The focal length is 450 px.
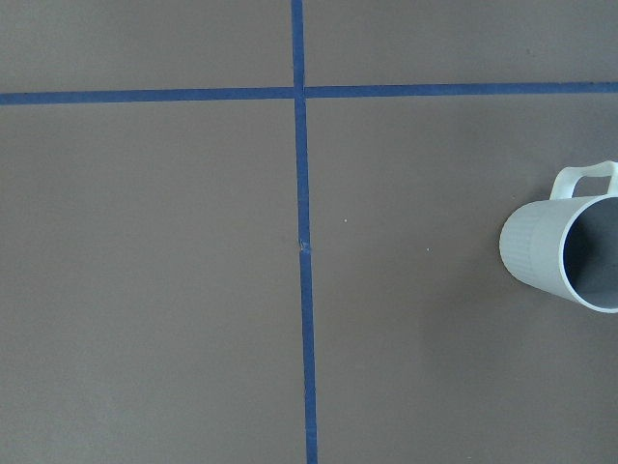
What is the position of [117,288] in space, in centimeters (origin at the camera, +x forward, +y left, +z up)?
(39.0, 16.7, -4.7)

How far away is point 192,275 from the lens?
1.287ft

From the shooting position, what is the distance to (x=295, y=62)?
1.274 feet

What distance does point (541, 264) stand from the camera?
1.133 feet

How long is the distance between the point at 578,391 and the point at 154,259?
1.327 feet

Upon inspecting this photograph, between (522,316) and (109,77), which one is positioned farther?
(522,316)

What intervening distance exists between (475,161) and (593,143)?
110mm

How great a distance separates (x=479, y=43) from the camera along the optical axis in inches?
15.58

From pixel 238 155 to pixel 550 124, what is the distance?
28.0 cm

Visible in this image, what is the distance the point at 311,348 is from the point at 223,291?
0.306 ft

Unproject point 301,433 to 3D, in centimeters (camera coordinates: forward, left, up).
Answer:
(40.4, 0.7, -17.9)

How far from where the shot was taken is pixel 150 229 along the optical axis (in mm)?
389

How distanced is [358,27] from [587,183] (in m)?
0.249

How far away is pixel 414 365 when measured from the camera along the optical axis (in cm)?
40.6

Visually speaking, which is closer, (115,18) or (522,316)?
(115,18)

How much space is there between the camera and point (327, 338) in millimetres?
401

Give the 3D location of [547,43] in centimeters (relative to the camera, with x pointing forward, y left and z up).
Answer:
(39.9, -21.2, 17.1)

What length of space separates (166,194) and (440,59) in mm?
267

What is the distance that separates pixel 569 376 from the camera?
41.4 cm

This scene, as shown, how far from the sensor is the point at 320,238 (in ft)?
1.302
